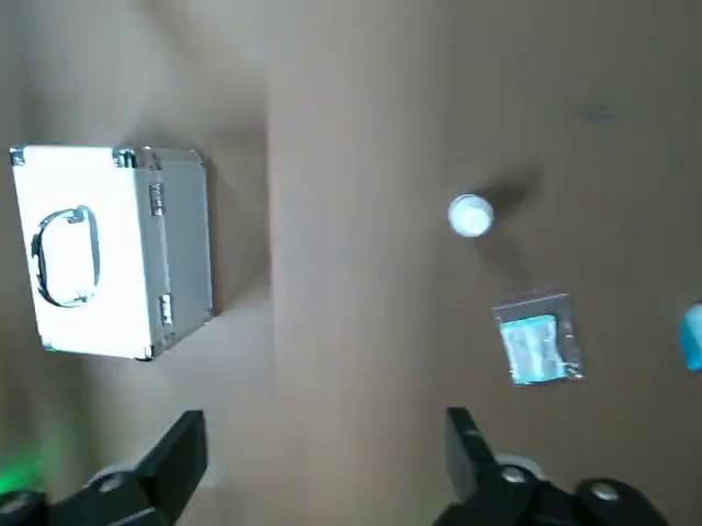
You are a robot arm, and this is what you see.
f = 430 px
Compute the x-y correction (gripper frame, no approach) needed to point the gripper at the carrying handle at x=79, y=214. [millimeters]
296 millimeters to the left, then 74 millimeters up
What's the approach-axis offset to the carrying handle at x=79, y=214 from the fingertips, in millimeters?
322 millimeters
